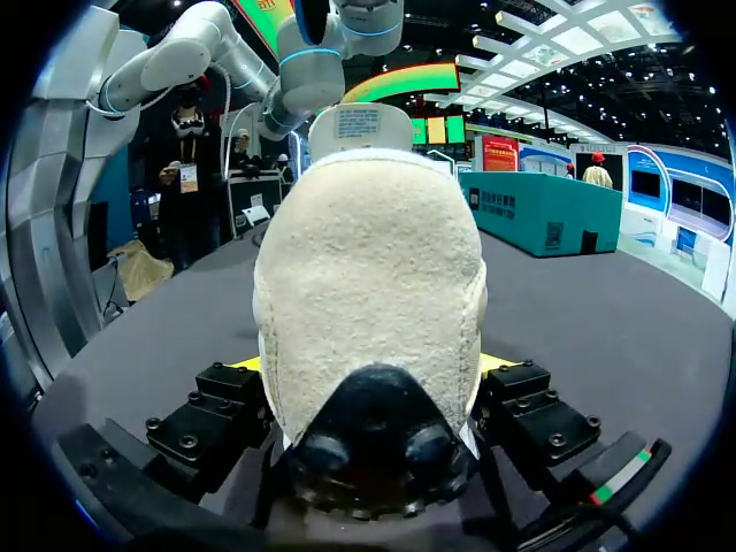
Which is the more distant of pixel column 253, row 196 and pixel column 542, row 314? pixel column 253, row 196
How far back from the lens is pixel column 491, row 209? 0.48m
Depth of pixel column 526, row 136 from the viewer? 6.37m
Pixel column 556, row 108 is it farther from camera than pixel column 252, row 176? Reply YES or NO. YES
